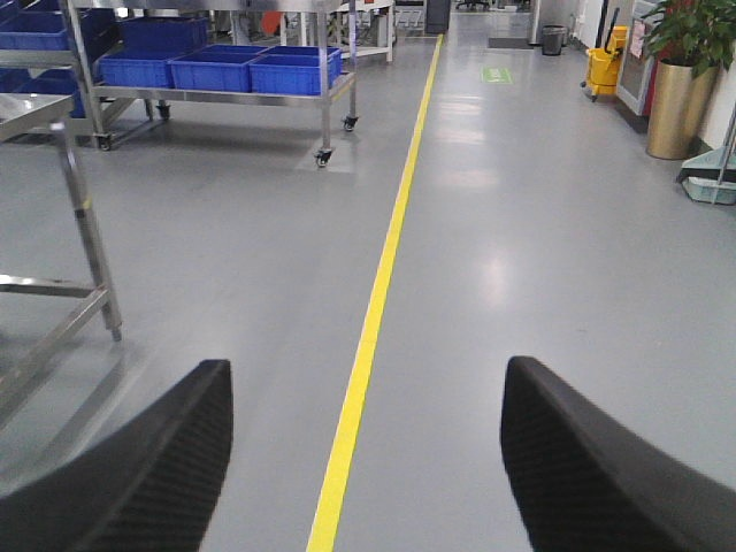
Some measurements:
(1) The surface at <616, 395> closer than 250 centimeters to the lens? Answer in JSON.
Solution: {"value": true}
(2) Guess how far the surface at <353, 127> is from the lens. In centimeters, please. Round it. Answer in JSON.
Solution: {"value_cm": 402}
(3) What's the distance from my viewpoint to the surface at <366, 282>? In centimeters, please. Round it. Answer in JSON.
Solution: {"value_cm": 218}
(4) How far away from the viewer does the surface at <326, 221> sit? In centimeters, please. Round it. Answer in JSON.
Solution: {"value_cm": 266}
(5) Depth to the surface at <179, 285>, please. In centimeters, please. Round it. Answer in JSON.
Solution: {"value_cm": 216}
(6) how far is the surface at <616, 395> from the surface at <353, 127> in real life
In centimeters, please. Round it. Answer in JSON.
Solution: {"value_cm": 284}
